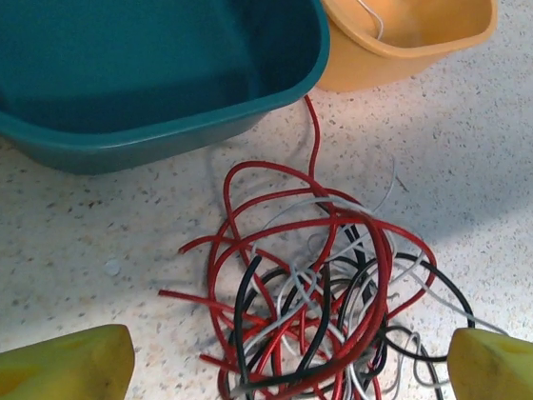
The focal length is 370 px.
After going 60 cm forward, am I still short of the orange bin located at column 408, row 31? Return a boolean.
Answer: false
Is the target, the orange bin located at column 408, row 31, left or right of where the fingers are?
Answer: right
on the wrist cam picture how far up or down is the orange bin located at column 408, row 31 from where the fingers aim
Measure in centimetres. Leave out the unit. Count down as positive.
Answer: -6.6
